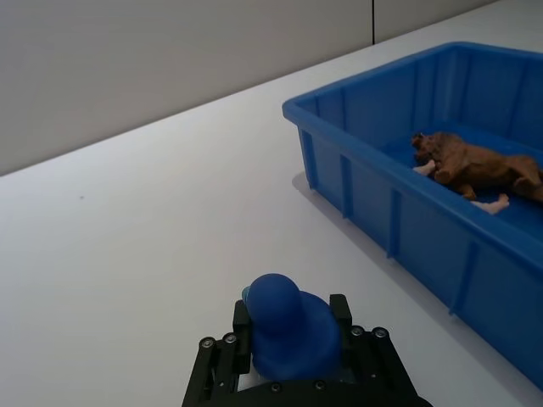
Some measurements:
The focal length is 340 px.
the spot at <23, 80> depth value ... 37.6 cm.
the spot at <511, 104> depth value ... 25.3 cm.
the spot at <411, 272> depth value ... 19.0 cm.
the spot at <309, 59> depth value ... 53.8 cm.
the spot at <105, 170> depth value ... 34.6 cm.
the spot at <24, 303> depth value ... 21.1 cm.
